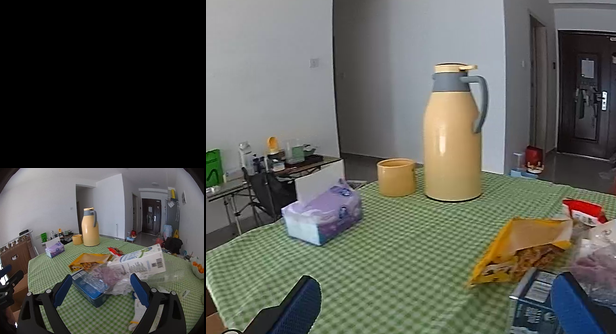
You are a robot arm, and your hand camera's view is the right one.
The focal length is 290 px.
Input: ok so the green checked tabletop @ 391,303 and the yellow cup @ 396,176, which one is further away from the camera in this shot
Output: yellow cup
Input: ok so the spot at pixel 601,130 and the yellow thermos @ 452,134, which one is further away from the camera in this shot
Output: spot at pixel 601,130
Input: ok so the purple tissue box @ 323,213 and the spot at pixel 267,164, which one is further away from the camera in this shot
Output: spot at pixel 267,164
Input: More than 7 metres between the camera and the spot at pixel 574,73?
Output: No.
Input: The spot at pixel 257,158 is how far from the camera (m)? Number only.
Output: 2.085
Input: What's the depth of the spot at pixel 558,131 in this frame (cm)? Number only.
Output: 448.9
